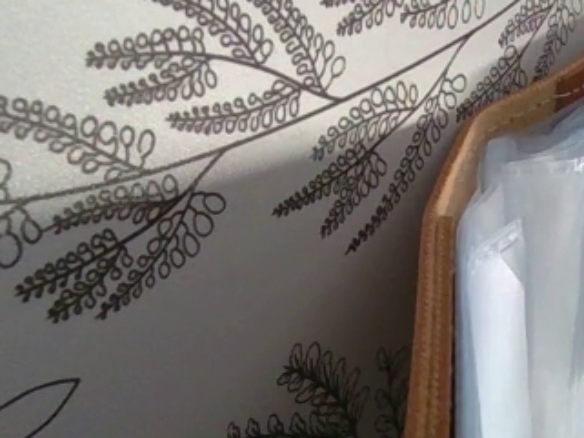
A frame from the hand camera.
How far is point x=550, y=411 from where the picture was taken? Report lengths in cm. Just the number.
12.0
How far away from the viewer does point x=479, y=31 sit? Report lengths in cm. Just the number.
10.2
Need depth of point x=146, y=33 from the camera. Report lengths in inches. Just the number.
2.7
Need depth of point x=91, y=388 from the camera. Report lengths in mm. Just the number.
72
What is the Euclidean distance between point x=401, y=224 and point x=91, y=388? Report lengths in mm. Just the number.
44
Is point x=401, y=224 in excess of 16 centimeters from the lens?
No.
